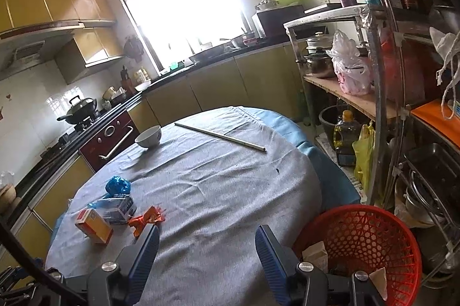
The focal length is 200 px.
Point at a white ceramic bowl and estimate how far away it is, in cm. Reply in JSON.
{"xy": [148, 139], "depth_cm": 72.6}
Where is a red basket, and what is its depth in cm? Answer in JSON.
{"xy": [366, 238], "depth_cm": 28.3}
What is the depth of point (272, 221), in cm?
28.2
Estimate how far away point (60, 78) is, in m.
1.345
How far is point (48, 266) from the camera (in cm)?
41.2
